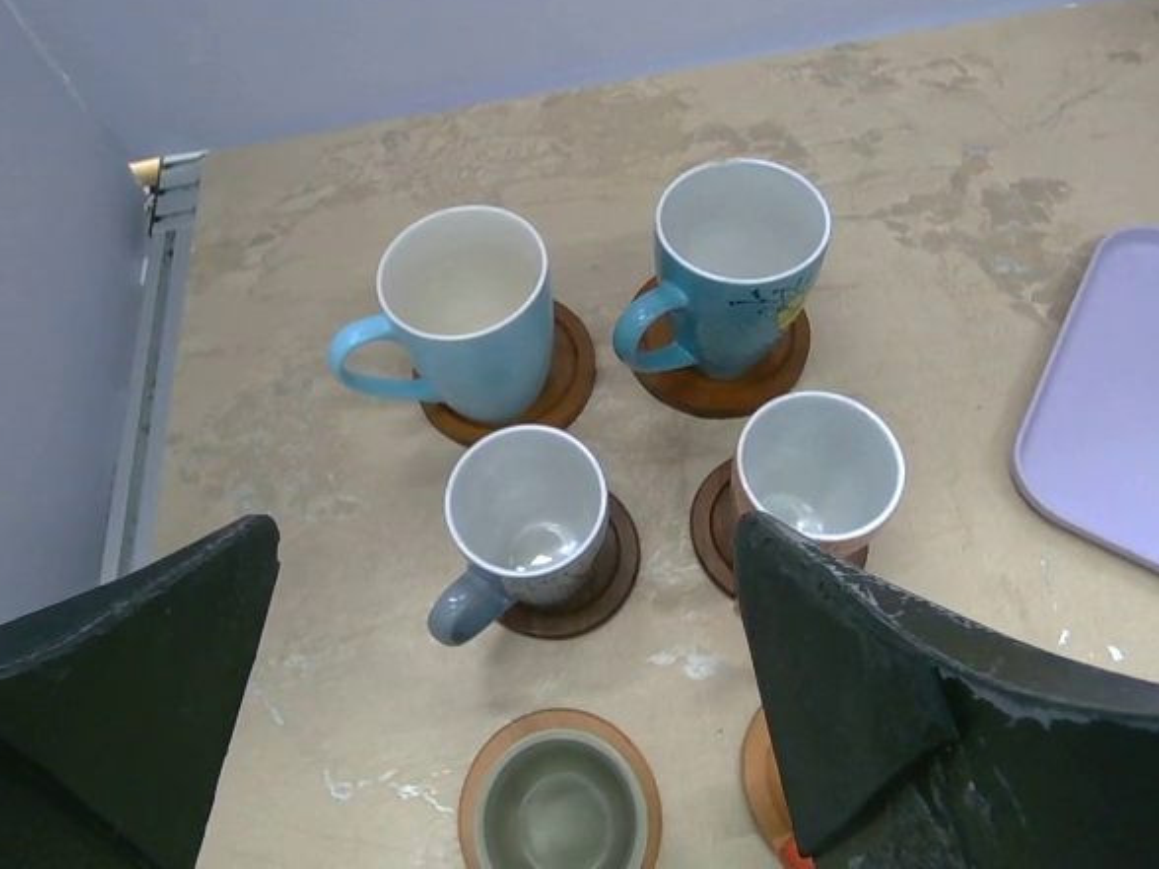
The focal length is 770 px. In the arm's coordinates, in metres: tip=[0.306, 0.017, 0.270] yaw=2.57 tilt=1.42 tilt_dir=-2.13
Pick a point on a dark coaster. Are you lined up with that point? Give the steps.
Dark coaster: at (612, 578)
Spot straight below the gripper: (574, 729)
Error right in the image ~ 0.018 m
Error up in the image ~ 0.081 m
Image right, in the arm's axes = (cos(yaw), sin(yaw)) = (cos(2.57), sin(2.57)) = (-0.841, 0.541)
Image up, in the arm's axes = (-sin(yaw), cos(yaw)) = (-0.541, -0.841)
Move = error right * image right + error up * image up = 0.018 * (-0.841, 0.541) + 0.081 * (-0.541, -0.841) = (-0.059, -0.058) m
Target = tip + move = (0.306, 0.017) + (-0.059, -0.058) = (0.247, -0.041) m
Distance to move = sqrt((-0.059)**2 + (-0.058)**2) = 0.083 m
Lined up (within 0.02 m)? 0.083 >= 0.02, so no
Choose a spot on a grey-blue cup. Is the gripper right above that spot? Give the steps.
Grey-blue cup: at (744, 227)
Spot straight below the gripper: (574, 729)
Error right in the image ~ 0.101 m
Error up in the image ~ 0.243 m
Image right, in the arm's axes = (cos(yaw), sin(yaw)) = (cos(2.57), sin(2.57)) = (-0.841, 0.541)
Image up, in the arm's axes = (-sin(yaw), cos(yaw)) = (-0.541, -0.841)
Move = error right * image right + error up * image up = 0.101 * (-0.841, 0.541) + 0.243 * (-0.541, -0.841) = (-0.216, -0.150) m
Target = tip + move = (0.306, 0.017) + (-0.216, -0.150) = (0.090, -0.133) m
Distance to move = sqrt((-0.216)**2 + (-0.150)**2) = 0.263 m
Lined up (within 0.02 m)? 0.263 >= 0.02, so no
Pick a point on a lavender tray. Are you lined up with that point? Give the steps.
Lavender tray: at (1090, 454)
Spot straight below the gripper: (574, 729)
Error right in the image ~ 0.277 m
Error up in the image ~ 0.137 m
Image right, in the arm's axes = (cos(yaw), sin(yaw)) = (cos(2.57), sin(2.57)) = (-0.841, 0.541)
Image up, in the arm's axes = (-sin(yaw), cos(yaw)) = (-0.541, -0.841)
Move = error right * image right + error up * image up = 0.277 * (-0.841, 0.541) + 0.137 * (-0.541, -0.841) = (-0.307, 0.035) m
Target = tip + move = (0.306, 0.017) + (-0.307, 0.035) = (-0.001, 0.052) m
Distance to move = sqrt((-0.307)**2 + 0.035**2) = 0.309 m
Lined up (within 0.02 m)? 0.309 >= 0.02, so no
